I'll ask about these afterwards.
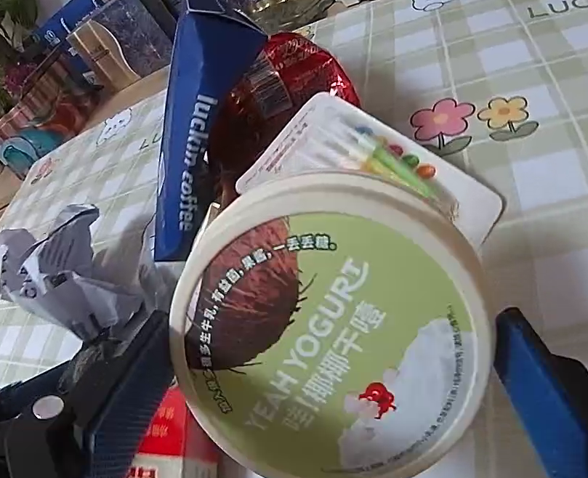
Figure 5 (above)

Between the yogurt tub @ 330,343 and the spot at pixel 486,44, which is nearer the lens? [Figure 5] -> yogurt tub @ 330,343
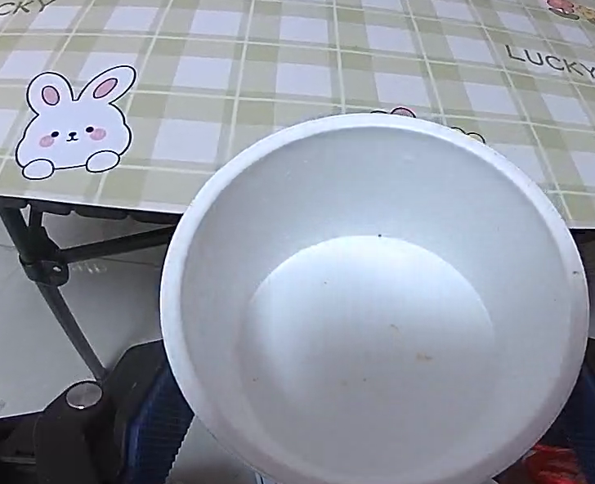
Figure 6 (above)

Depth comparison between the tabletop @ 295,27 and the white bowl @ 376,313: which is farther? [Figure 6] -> tabletop
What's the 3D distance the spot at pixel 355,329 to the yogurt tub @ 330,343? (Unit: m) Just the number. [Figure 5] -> 0.007
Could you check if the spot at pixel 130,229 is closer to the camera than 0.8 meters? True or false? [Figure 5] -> True.
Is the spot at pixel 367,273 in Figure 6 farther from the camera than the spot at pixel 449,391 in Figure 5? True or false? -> True.
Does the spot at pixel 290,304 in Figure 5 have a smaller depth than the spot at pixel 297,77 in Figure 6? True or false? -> True.
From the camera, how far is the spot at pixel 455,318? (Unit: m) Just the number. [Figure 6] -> 0.111
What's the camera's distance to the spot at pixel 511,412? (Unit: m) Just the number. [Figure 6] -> 0.085
